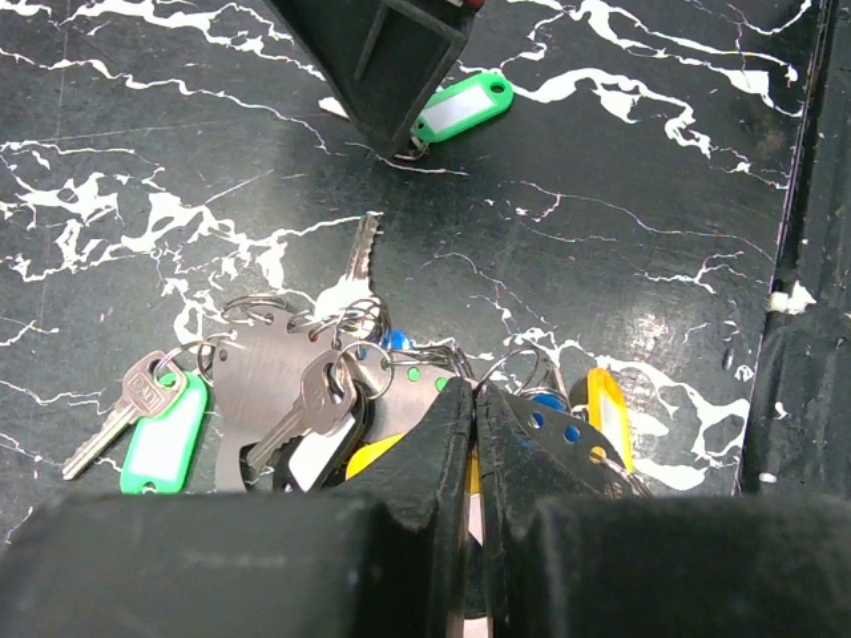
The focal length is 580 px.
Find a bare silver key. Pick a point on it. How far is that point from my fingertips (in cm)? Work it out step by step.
Where the fingertips would meet: pixel (473, 393), depth ≈ 14.9 cm
Bare silver key: pixel (146, 399), depth ≈ 20.7 cm
Forward = object depth - fingertip depth = 20.7 - 14.9 = 5.8 cm
Right of the fingertips ≈ -11.9 cm
Down from the fingertips ≈ 0.9 cm
Distance = sqrt(forward^2 + right^2 + down^2) = sqrt(5.8^2 + (-11.9)^2 + 0.9^2) = 13.3 cm
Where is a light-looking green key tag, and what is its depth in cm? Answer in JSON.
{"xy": [166, 435], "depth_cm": 20.1}
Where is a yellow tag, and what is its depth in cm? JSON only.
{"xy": [608, 415], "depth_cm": 19.0}
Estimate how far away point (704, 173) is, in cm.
24.1
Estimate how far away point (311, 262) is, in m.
0.23
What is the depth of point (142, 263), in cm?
22.5
